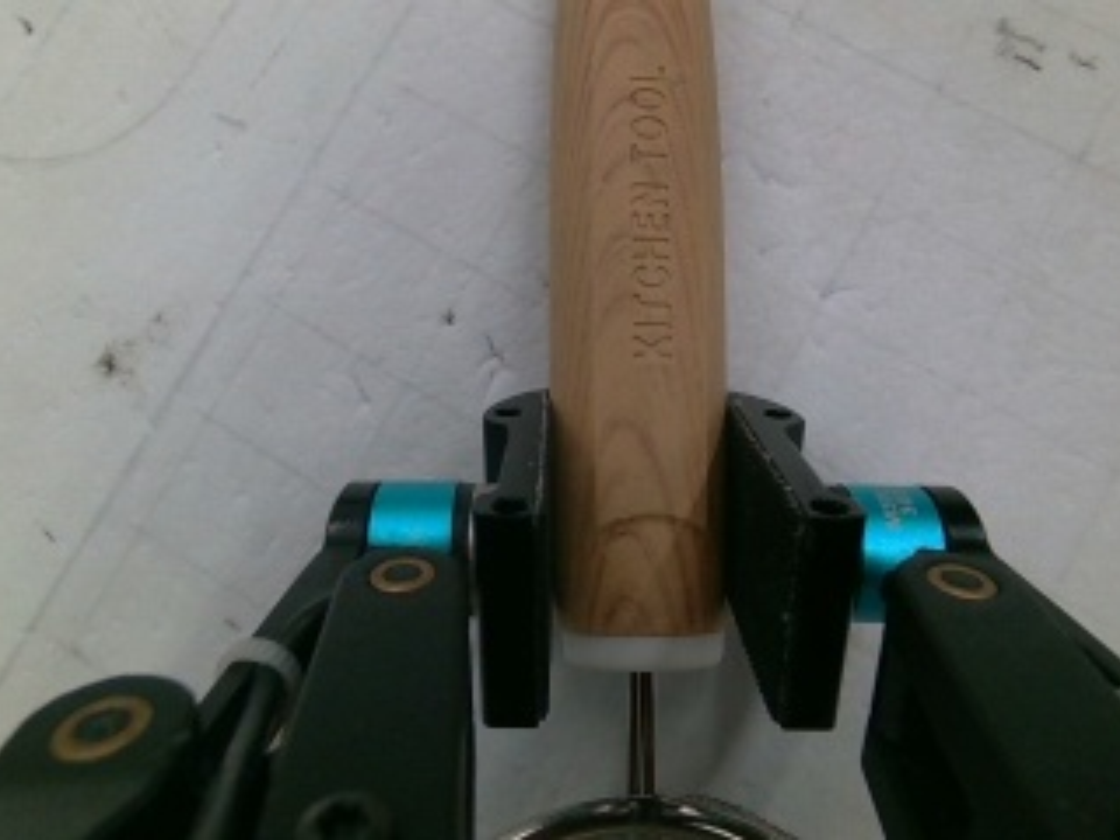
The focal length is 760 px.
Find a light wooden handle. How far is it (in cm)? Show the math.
Location: (638, 187)
Edge pixels: (551, 320), (722, 320)
Span in the image = 722 − 551 = 171 px
True span ≈ 2.0 cm
Depth = focal length × true span / span in the image = 760 × 2.0 / 171 = 8.9 cm
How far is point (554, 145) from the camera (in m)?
0.095
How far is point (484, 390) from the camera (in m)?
0.113
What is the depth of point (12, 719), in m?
0.110
